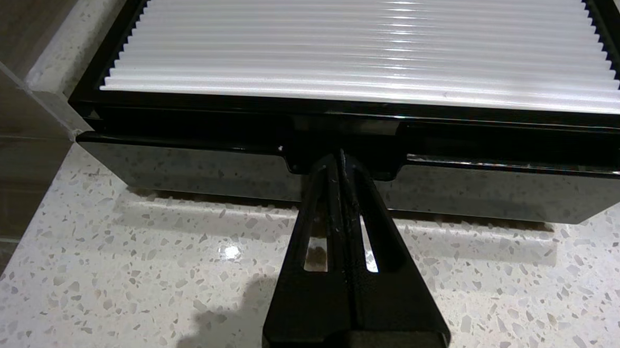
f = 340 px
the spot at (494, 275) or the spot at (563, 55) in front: spot at (563, 55)
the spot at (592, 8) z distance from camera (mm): 146
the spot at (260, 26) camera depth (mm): 148
